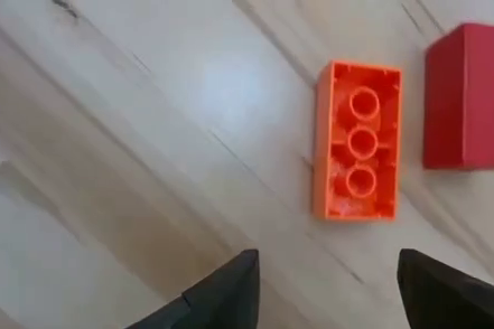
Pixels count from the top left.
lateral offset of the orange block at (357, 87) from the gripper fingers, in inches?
Roughly 0.5 inches right.

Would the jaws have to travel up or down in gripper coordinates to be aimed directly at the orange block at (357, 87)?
Move up.

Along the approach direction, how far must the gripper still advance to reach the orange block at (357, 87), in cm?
6.5 centimetres ahead.

